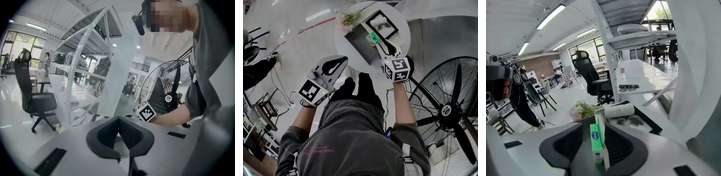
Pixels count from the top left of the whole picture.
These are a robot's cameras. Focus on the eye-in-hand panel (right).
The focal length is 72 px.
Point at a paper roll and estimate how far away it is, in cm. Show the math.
Pixel: (619, 109)
Edge pixels: (604, 113), (634, 108)
Size in pixels = sqrt((634 - 604)^2 + (113 - 108)^2) = 30 px
True size ≈ 8.5 cm
Depth = focal length * true size / size in pixels = 72 * 8.5 / 30 = 20.4 cm
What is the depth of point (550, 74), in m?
5.00
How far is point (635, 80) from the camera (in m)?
0.73
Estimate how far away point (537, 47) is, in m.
3.54
